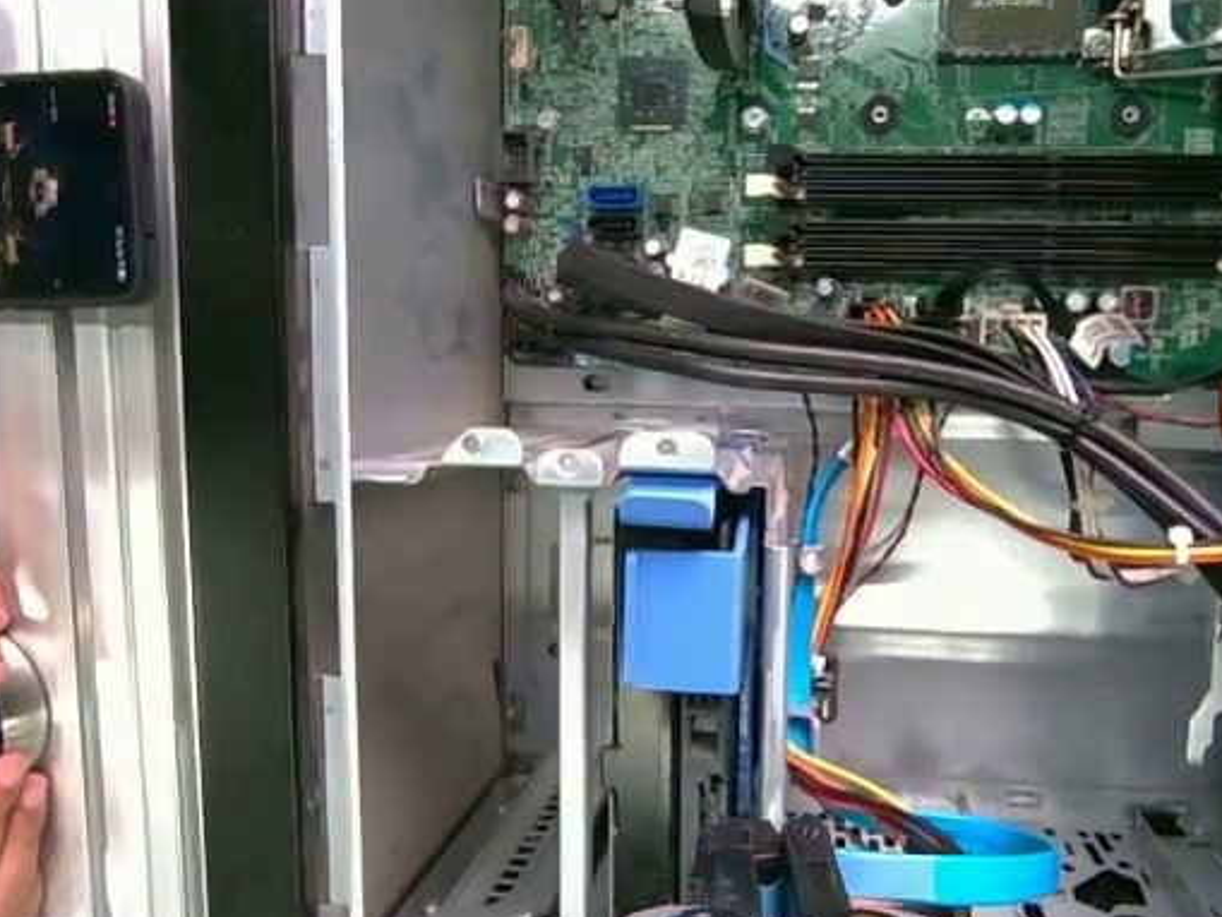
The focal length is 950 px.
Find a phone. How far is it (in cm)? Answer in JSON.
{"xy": [46, 152], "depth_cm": 33.1}
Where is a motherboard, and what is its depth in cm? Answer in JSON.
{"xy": [824, 104], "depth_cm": 29.6}
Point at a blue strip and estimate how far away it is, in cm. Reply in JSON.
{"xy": [1007, 867], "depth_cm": 17.3}
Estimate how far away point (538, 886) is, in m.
0.24
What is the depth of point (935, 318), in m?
0.29
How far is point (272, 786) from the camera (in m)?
0.17
